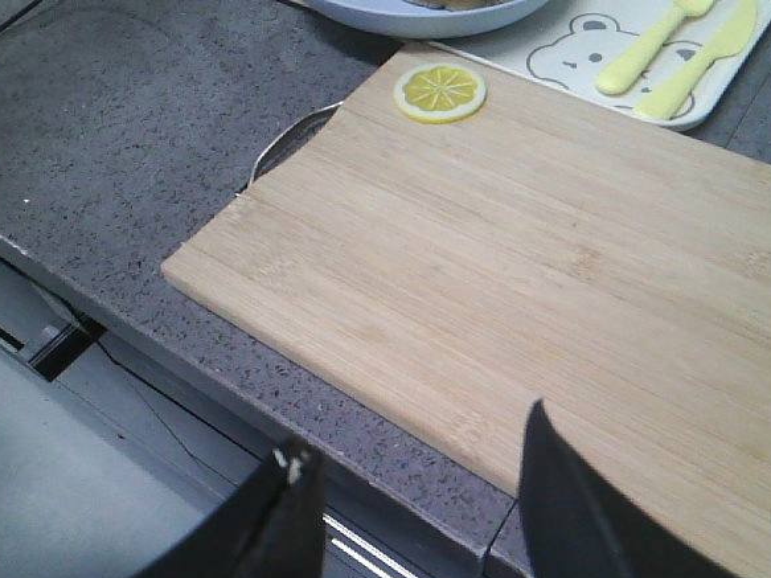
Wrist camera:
Query: Specify the displacement of the fingertips to the plate located at (433, 27), resolved along the gripper's left-right, up-down and forward-back axes. Report lengths in m.
Result: Right 0.013 metres, up 0.089 metres, forward 0.369 metres
